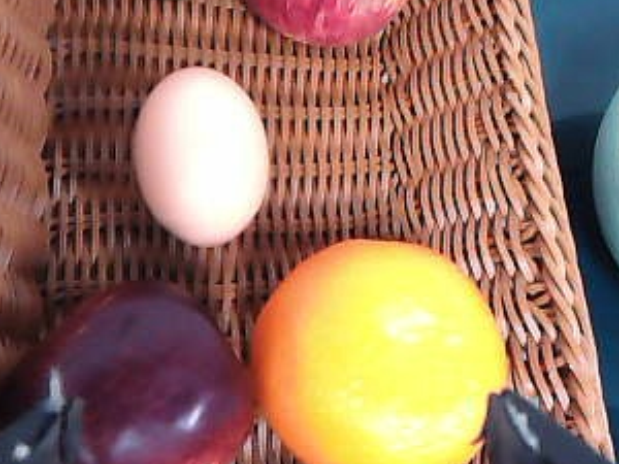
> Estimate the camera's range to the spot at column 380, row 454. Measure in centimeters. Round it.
27
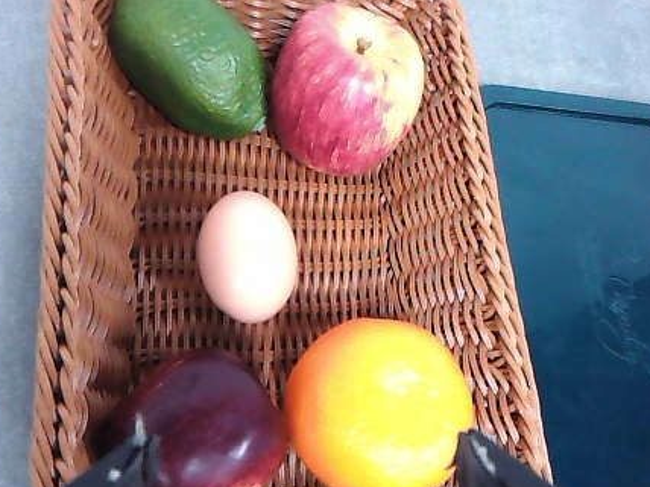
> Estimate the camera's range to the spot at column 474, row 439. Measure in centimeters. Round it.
12
